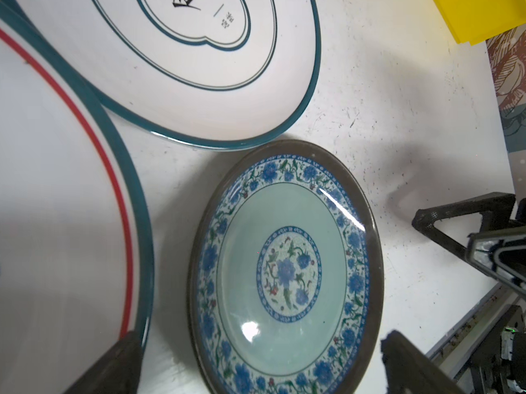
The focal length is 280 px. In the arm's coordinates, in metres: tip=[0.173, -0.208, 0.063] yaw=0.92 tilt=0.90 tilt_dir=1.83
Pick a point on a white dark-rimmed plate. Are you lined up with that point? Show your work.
White dark-rimmed plate: at (14, 253)
Where the gripper would land if lowered straight down: (207, 319)
Error right in the image ≈ -0.071 m
Error up in the image ≈ 0.029 m
Image right, in the arm's axes = (cos(yaw), sin(yaw)) = (cos(0.92), sin(0.92)) = (0.606, 0.796)
Image up, in the arm's axes = (-sin(yaw), cos(yaw)) = (-0.796, 0.606)
Move = error right × image right + error up × image up = -0.071 × (0.606, 0.796) + 0.029 × (-0.796, 0.606) = (-0.066, -0.039) m
Target = tip + move = (0.173, -0.208) + (-0.066, -0.039) = (0.107, -0.247) m
Length of the move = √((-0.066)² + (-0.039)²) = 0.077 m
Lined up (within 0.02 m)? 0.077 ≥ 0.02, so no
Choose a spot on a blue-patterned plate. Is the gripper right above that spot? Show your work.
Blue-patterned plate: at (288, 274)
Where the gripper would land if lowered straight down: (207, 319)
Error right in the image ≈ 0.058 m
Error up in the image ≈ 0.016 m
Image right, in the arm's axes = (cos(yaw), sin(yaw)) = (cos(0.92), sin(0.92)) = (0.606, 0.796)
Image up, in the arm's axes = (-sin(yaw), cos(yaw)) = (-0.796, 0.606)
Move = error right × image right + error up × image up = 0.058 × (0.606, 0.796) + 0.016 × (-0.796, 0.606) = (0.022, 0.056) m
Target = tip + move = (0.173, -0.208) + (0.022, 0.056) = (0.195, -0.152) m
Length of the move = √(0.022² + 0.056²) = 0.060 m
Lined up (within 0.02 m)? 0.060 ≥ 0.02, so no
